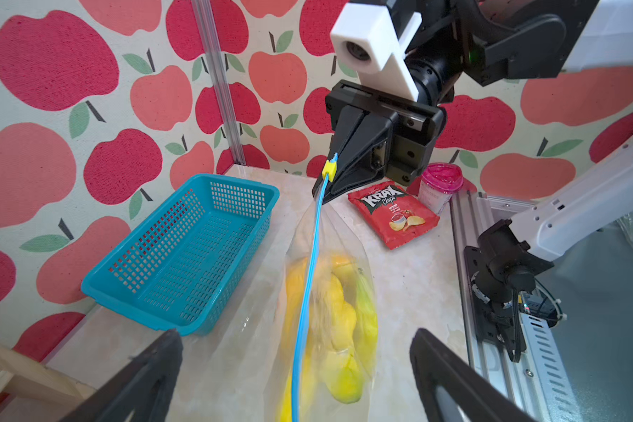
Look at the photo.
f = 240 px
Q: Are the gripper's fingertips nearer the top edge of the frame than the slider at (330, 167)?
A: No.
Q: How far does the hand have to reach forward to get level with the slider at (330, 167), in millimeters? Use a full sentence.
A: Projected onto the approach axis, the distance from the fingertips to the slider at (330, 167) comes to 116 millimeters.
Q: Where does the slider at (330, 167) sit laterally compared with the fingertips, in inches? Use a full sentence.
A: The sideways correction needed to align the end effector with the slider at (330, 167) is 1.0 inches to the right.
